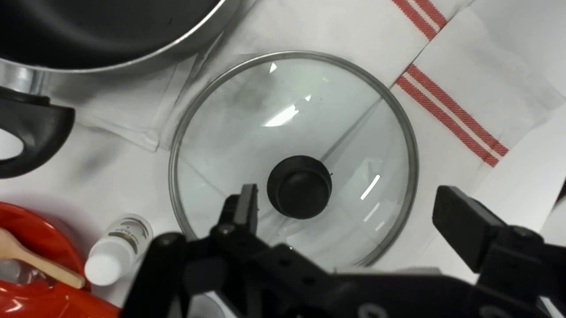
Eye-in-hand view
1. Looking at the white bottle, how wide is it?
About 36 millimetres.
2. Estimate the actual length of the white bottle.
About 75 millimetres.
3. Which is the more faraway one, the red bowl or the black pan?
The red bowl.
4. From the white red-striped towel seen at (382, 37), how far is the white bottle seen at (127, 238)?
About 300 millimetres.
